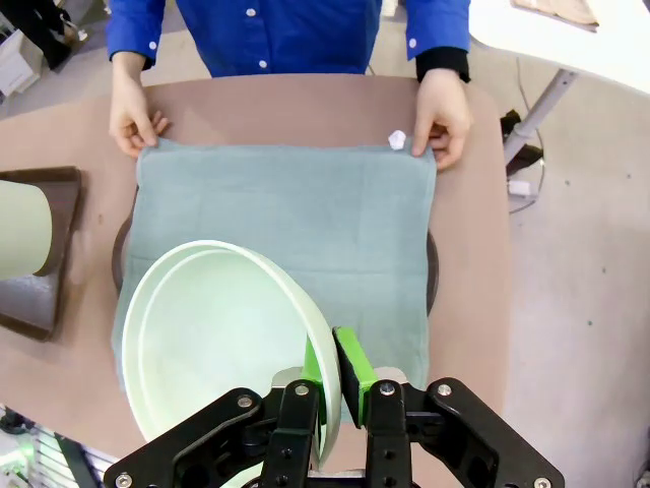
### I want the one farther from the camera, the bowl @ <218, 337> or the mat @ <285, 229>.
the mat

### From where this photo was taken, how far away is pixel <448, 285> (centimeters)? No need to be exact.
~44 cm

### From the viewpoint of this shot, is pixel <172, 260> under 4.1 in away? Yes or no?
no

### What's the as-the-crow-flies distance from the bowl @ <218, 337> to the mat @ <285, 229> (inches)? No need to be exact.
~12 in

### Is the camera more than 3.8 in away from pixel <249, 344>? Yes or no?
yes

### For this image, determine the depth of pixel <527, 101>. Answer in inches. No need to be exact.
~56 in

